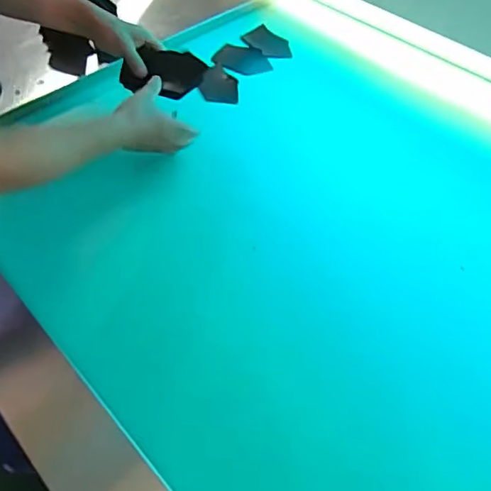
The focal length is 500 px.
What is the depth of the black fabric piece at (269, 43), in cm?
116.1
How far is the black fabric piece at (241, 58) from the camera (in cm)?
111.0
